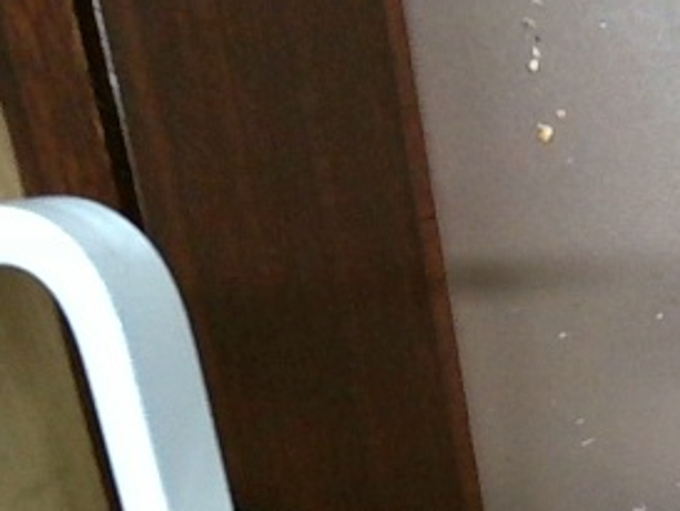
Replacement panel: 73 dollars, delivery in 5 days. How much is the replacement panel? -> 73 dollars
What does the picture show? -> A close-up of a curved white and silver bar in front of dark brown wood, beside a grey surface with small crumbs on it.
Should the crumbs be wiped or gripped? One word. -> Wiped
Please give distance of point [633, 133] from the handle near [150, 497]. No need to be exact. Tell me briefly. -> Straight-line distance, point [633, 133] to the handle near [150, 497]: 16 cm.
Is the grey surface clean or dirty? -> Dirty, with scattered crumbs
